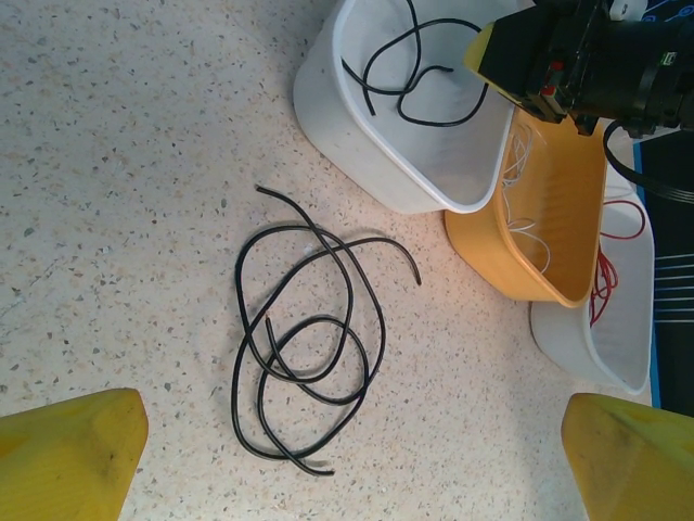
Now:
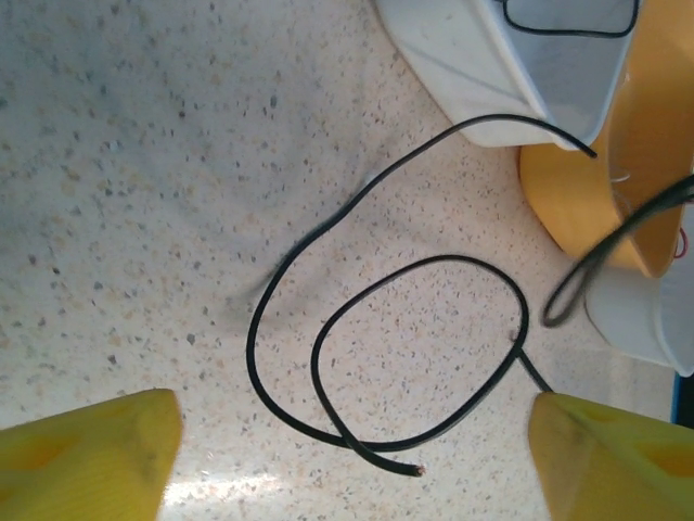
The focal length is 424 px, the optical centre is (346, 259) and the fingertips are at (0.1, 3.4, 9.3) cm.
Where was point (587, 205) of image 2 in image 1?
[499, 253]
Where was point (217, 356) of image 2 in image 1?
[189, 399]
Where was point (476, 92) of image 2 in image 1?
[382, 180]
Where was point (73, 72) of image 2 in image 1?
[77, 204]
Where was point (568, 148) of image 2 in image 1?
[462, 212]
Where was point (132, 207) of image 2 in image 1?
[120, 292]
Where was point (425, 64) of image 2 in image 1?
[342, 162]
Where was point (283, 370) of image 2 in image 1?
[245, 408]
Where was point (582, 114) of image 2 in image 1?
[477, 182]
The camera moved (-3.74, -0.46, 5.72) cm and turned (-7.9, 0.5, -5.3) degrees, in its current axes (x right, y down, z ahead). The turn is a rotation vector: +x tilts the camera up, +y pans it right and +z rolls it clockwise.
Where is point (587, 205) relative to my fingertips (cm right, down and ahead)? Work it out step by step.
Match in image 1: (499, 253)
Lens distortion: small
Without the rotation = (499, 253) rotated by (7.9, -0.5, 5.3) degrees = (499, 208)
Parallax in x = 499 - 587 = -88 px
Pixels from centre = 499 - 346 = 153 px
Depth = (focal length * move right - pixels from centre * move ahead) / parallax = (424 * (-3.74) - 153 * 5.72) / (-88) = (-1585.76 - 875.16) / (-88) = -2460.92 / (-88) = 28.0 cm
Right of the camera ~ 16.1 cm
Down from the camera ~ -3.6 cm
Offset = (right, down, depth) - fingertips = (16.1, -3.6, 28.0) - (0.1, 3.4, 9.3) = (16.0, -7.0, 18.7) cm
Between the fingers? no
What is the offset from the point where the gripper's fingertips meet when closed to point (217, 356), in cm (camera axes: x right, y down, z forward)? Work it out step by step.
Match in image 1: (189, 399)
Lens distortion: small
Without the rotation = (189, 399) rotated by (7.9, -0.5, 5.3) degrees = (181, 322)
Parallax in x = 181 - 217 = -36 px
Pixels from centre = 181 - 346 = -165 px
Depth = (focal length * move right - pixels from centre * move ahead) / parallax = (424 * (-3.74) - (-165) * 5.72) / (-36) = (-1585.76 - (-943.8)) / (-36) = -641.96 / (-36) = 17.8 cm
Right of the camera = (x - centre x) * depth / focal length = (217 - 346) * 17.8 / 424 = -5.4 cm
Down from the camera = (y - centre y) * depth / focal length = (356 - 259) * 17.8 / 424 = 4.1 cm
Offset = (right, down, depth) - fingertips = (-5.4, 4.1, 17.8) - (0.1, 3.4, 9.3) = (-5.5, 0.7, 8.5) cm
Between the fingers? no
